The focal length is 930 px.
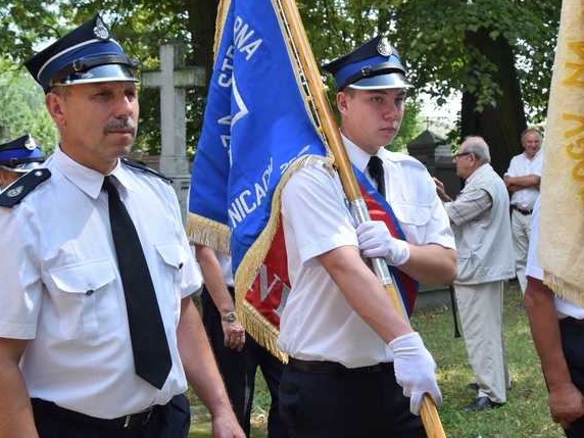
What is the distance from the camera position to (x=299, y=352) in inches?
145

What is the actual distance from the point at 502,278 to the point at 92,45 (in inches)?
216

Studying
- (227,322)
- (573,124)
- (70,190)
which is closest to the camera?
(573,124)

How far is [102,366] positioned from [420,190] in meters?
1.67

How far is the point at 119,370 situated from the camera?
3.01 metres

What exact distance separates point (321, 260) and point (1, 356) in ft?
3.96

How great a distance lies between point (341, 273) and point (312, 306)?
0.33 metres

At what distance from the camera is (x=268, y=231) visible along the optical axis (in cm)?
380

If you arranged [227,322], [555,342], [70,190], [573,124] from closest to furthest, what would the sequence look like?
[573,124] → [70,190] → [555,342] → [227,322]

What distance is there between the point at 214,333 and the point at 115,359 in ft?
9.93

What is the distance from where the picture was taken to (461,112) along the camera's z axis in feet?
53.7

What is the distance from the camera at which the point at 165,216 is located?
3.40 meters

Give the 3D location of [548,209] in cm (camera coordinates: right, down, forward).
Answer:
(75, -3, 270)

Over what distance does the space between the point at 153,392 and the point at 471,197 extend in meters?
5.35

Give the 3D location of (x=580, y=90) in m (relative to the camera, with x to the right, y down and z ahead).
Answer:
(0.81, -0.36, 2.59)

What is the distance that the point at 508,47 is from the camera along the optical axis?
1577 centimetres

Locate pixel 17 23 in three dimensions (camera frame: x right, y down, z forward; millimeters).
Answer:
(-4626, -3293, 15853)

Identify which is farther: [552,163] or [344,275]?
[344,275]

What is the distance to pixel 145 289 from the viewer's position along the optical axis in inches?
122

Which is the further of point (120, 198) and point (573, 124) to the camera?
point (120, 198)

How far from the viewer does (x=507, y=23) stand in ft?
45.5

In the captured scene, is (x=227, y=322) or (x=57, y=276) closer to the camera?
(x=57, y=276)

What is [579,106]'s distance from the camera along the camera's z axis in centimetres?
260
